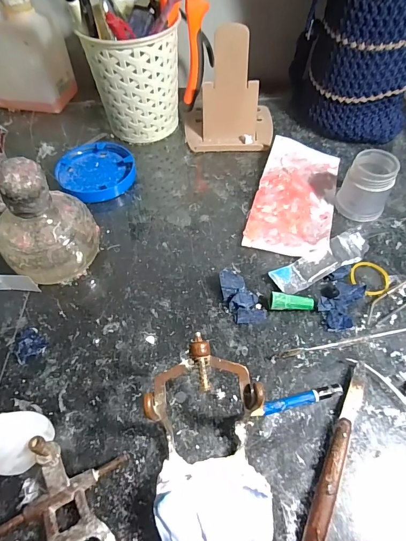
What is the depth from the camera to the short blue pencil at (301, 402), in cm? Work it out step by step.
Opposite edges: (250, 413), (342, 388)
Actual size parallel to the image plane ≈ 6.3 cm
Apparent size = √((342 - 250)² + (413 - 388)²) = 95 px
Focal length ≈ 350 px
Depth = focal length · actual size / apparent size = 350 · 6.3 / 95 = 23.2 cm
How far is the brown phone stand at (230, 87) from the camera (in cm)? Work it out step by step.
Opposite edges: (227, 23), (227, 151)
Actual size parallel to the image plane ≈ 13.8 cm
Apparent size = 151 - 23 = 128 px
Depth = focal length · actual size / apparent size = 350 · 13.8 / 128 = 37.7 cm
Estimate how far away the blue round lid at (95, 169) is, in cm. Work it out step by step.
Opposite edges: (54, 172), (136, 172)
Actual size parallel to the image plane ≈ 8.6 cm
Apparent size = 136 - 54 = 82 px
Depth = focal length · actual size / apparent size = 350 · 8.6 / 82 = 36.7 cm
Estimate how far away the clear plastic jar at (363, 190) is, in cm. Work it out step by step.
Opposite edges: (385, 150), (351, 220)
Actual size parallel to the image plane ≈ 7.0 cm
Apparent size = √((385 - 351)² + (220 - 150)²) = 78 px
Depth = focal length · actual size / apparent size = 350 · 7.0 / 78 = 31.4 cm
